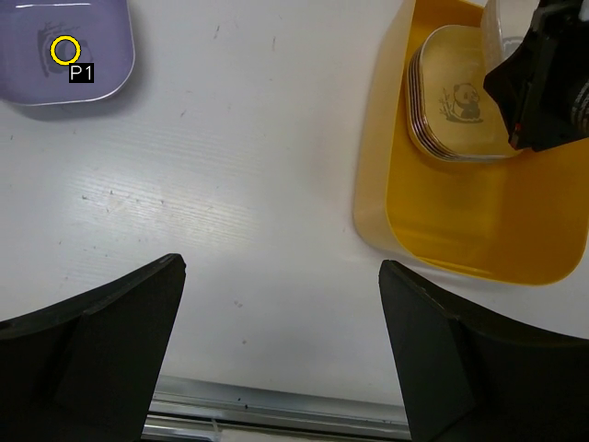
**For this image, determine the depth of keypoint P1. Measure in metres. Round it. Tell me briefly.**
The depth is 0.37 meters.

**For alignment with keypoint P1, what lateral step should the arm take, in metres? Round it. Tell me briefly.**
Roughly 0.23 meters to the left.

